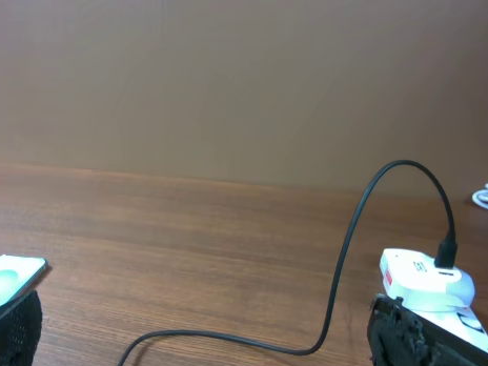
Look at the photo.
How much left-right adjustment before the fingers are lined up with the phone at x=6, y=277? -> 22.2 cm to the left.
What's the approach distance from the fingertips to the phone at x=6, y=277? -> 22.7 cm.
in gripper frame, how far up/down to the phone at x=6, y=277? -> 17.4 cm down.
